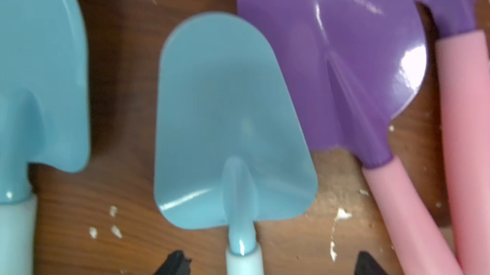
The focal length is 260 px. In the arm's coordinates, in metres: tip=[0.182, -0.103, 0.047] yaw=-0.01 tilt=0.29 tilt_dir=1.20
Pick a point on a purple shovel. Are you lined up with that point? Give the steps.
Purple shovel: pixel (326, 19)
Going straight down, the gripper lands at: (262, 218)
Error right in the image ≈ 0.028 m
Error up in the image ≈ 0.079 m
Image right, in the arm's axes = (cos(yaw), sin(yaw)) = (cos(-0.01), sin(-0.01)) = (1.000, -0.010)
Image up, in the arm's axes = (-sin(yaw), cos(yaw)) = (0.010, 1.000)
Move = error right × image right + error up × image up = 0.028 × (1.000, -0.010) + 0.079 × (0.010, 1.000) = (0.029, 0.079) m
Goal = tip + move = (0.182, -0.103) + (0.029, 0.079) = (0.211, -0.024) m
Distance to move = √(0.029² + 0.079²) = 0.084 m
Lined up (within 0.02 m)? 0.084 ≥ 0.02, so no
